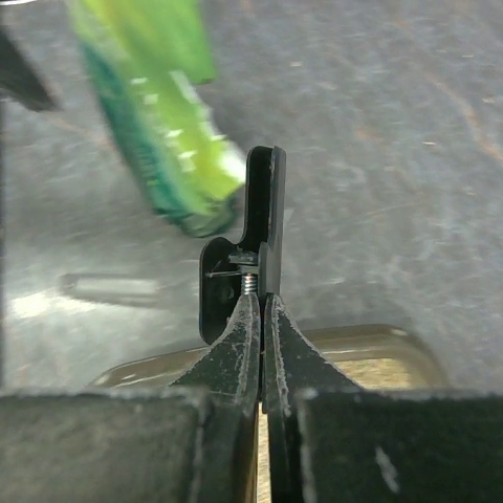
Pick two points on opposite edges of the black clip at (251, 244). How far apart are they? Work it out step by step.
True span ≈ 2.5 cm
Edge pixels: (207, 243), (279, 246)
Span in pixels = sqrt((279 - 207)^2 + (246 - 243)^2) = 72 px
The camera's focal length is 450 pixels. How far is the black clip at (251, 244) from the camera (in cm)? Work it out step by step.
Distance from the camera = focal length * true span / span in pixels = 450 * 2.5 / 72 = 15.6 cm
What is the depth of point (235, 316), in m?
0.121
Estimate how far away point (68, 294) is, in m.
0.499
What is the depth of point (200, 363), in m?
0.092
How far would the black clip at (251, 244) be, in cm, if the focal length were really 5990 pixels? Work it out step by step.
Distance from the camera = focal length * true span / span in pixels = 5990 * 2.5 / 72 = 208.0 cm
